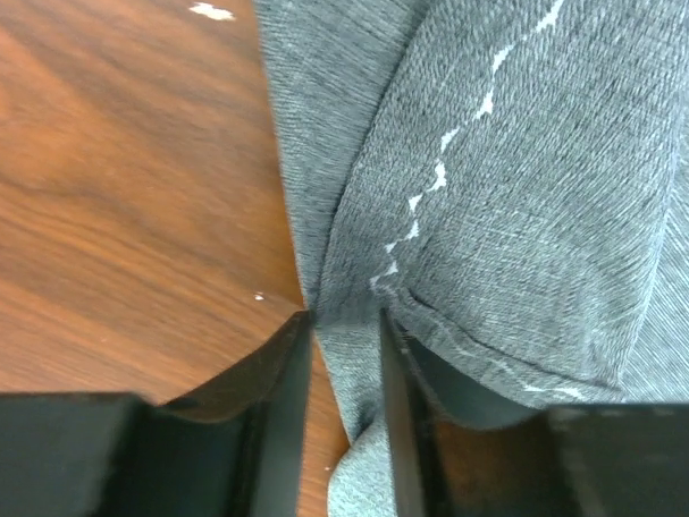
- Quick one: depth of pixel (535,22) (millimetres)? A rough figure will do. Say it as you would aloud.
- Ninety-nine millimetres
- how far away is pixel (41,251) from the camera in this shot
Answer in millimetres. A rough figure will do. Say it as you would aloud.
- One hundred fifty-one millimetres
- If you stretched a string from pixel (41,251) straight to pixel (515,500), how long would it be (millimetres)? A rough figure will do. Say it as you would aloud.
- One hundred sixty-six millimetres
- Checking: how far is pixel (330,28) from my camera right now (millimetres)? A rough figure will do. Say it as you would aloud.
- One hundred four millimetres
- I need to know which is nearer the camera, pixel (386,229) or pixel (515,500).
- Pixel (515,500)
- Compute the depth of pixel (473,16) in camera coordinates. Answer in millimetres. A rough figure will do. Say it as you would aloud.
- Ninety-nine millimetres
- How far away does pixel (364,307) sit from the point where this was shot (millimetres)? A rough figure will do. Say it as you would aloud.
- One hundred fifty-three millimetres
